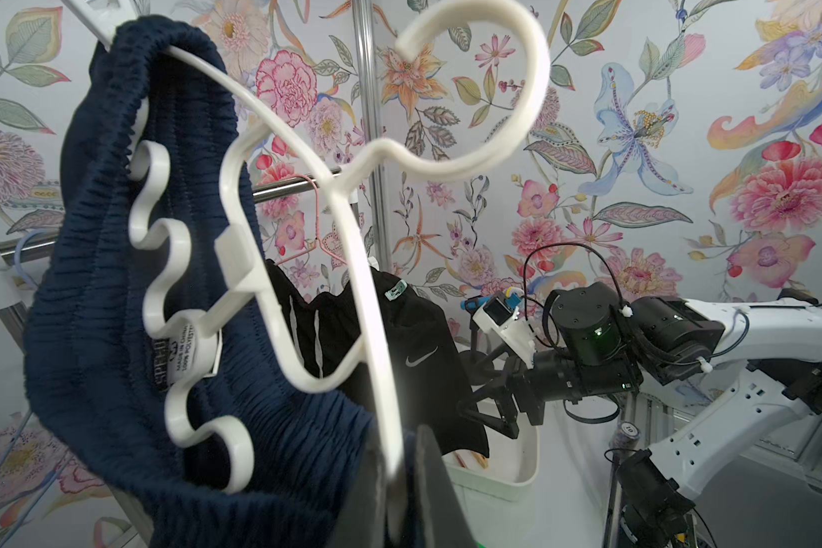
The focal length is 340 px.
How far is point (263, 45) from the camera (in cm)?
70.2
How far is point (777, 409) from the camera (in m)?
0.436
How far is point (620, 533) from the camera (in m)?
0.569
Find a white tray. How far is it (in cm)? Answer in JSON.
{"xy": [508, 469], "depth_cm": 67.7}
